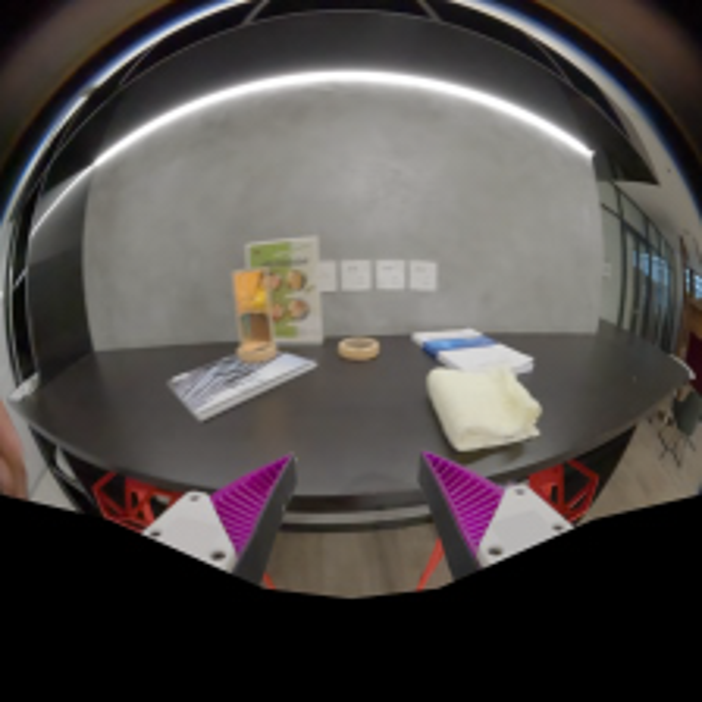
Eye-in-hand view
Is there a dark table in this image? yes
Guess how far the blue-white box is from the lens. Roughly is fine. That's 67 centimeters.
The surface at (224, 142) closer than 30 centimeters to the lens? no
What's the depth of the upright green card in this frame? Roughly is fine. 75 centimeters from the camera.
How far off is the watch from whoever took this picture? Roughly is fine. I can't tell, because I don't see any watch.
